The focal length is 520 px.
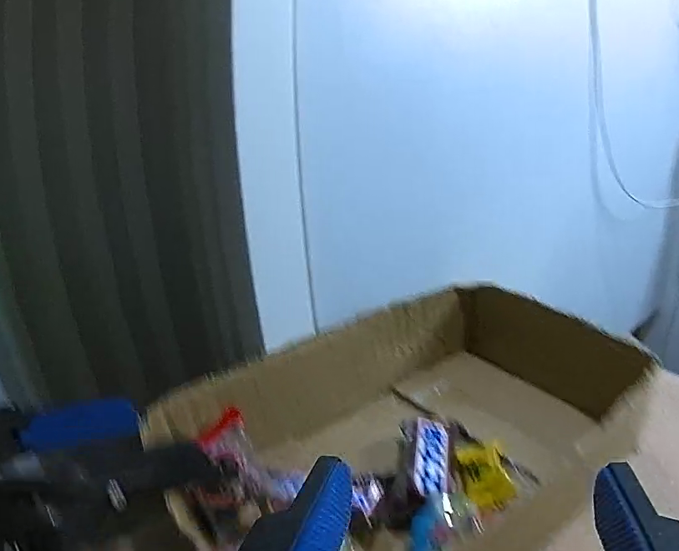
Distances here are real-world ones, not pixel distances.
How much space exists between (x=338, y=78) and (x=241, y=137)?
0.235 feet

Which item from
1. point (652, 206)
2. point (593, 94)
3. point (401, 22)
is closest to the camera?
point (401, 22)

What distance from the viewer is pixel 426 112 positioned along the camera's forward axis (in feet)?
1.103

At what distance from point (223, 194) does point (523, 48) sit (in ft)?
0.862

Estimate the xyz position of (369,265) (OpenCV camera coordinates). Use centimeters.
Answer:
(2.0, -0.6, 34.4)

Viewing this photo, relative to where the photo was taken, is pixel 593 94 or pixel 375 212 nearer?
pixel 375 212

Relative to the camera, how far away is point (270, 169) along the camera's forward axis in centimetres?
27.6

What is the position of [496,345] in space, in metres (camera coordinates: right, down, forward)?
(0.115, 0.051, 0.365)

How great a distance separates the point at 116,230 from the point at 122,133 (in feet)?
0.230

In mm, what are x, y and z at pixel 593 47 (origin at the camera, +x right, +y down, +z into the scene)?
(231, -233, 424)

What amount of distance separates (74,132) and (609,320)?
0.631 meters

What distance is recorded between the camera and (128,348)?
0.393 metres

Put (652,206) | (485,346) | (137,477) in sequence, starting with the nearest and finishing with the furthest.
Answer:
(137,477)
(485,346)
(652,206)

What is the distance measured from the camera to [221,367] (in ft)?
1.330

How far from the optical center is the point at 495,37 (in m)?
0.352

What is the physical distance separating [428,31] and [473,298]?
0.649ft

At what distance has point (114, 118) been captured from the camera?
0.338 m

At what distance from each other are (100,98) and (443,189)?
0.262 m

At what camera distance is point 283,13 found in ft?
0.829

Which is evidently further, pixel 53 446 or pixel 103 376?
pixel 103 376

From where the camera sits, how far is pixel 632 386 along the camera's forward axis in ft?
0.877

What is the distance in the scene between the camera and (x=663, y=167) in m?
0.585

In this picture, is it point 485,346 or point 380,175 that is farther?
point 485,346
